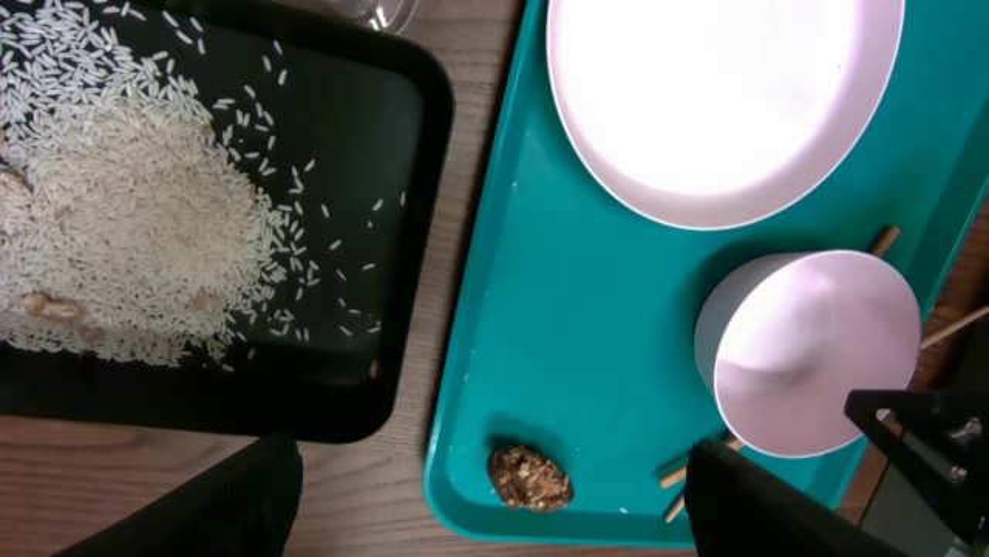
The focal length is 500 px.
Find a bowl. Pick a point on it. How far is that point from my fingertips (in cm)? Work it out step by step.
Where the fingertips would meet: pixel (490, 457), depth: about 9.5 cm
Bowl: pixel (808, 322), depth: about 30.9 cm
Ahead = object depth - fingertip depth = 30.9 - 9.5 = 21.4 cm
Right of the fingertips: about 19.5 cm
Down from the fingertips: about -0.7 cm
Total distance = sqrt(ahead^2 + right^2 + down^2) = sqrt(21.4^2 + 19.5^2 + (-0.7)^2) = 29.0 cm
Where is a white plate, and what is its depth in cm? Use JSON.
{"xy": [719, 92], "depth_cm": 26.2}
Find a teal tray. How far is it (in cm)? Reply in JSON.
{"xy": [572, 379], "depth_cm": 30.2}
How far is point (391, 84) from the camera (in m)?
0.235
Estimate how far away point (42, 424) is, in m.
0.255
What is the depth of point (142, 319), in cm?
24.4
